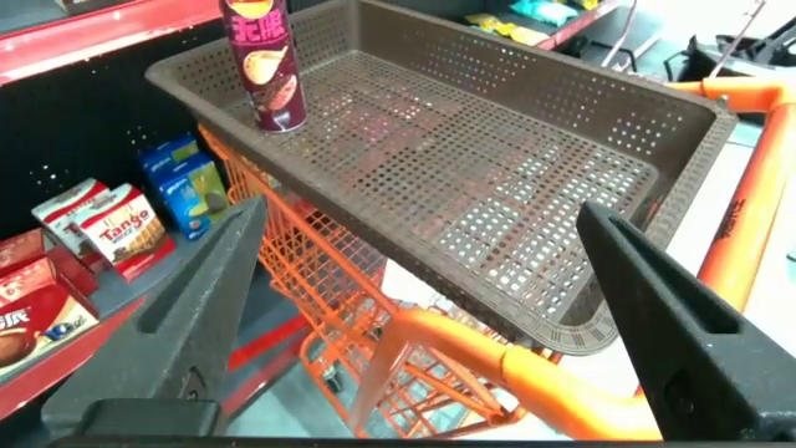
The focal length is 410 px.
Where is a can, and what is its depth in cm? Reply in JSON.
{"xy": [255, 31], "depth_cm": 42.1}
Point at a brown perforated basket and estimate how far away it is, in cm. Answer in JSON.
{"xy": [468, 132], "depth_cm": 51.4}
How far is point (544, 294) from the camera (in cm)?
35.2
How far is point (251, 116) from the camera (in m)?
0.54
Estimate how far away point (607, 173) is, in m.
0.45
